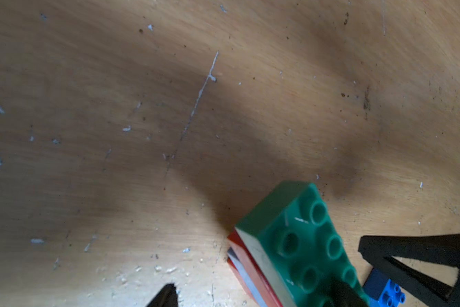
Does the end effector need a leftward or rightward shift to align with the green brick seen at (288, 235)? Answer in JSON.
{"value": "right"}

